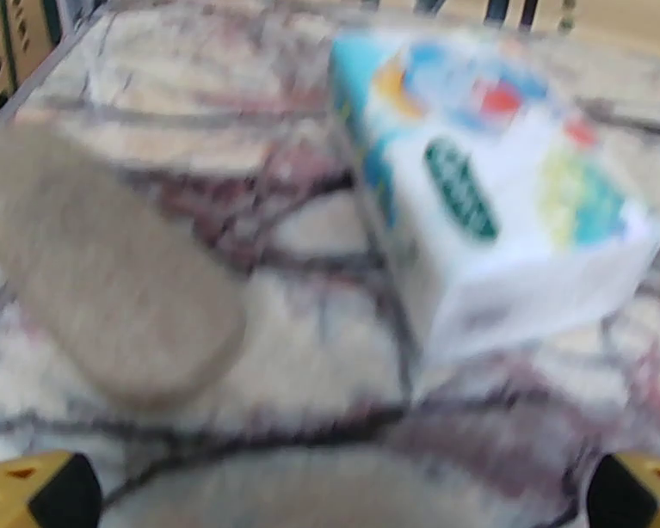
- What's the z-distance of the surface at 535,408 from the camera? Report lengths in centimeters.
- 19.0cm
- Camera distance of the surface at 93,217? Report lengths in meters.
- 0.193m
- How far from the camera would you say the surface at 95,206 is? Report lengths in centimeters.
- 19.7cm
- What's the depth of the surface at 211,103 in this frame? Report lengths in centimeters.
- 29.6cm
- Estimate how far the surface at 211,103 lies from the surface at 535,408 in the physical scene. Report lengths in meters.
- 0.221m
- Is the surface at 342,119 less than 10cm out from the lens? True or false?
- false
